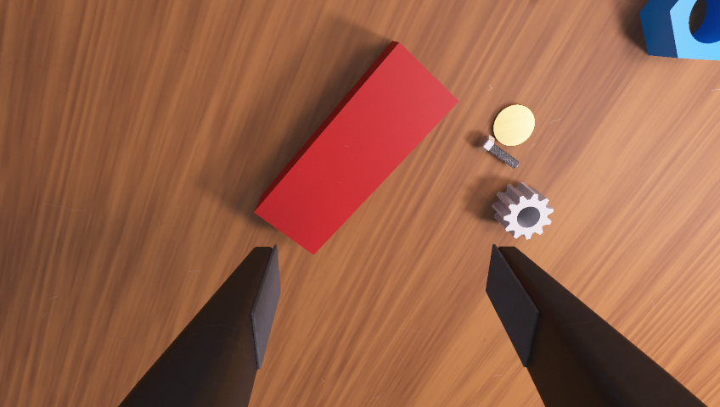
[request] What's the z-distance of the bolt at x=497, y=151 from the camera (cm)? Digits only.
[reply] 22.1
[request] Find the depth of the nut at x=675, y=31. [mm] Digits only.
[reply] 188
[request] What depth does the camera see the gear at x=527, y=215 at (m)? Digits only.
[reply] 0.235
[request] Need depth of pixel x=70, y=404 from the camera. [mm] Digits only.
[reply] 281
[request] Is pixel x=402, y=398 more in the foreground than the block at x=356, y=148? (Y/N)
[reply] N
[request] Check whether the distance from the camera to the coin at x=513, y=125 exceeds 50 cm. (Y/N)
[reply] N
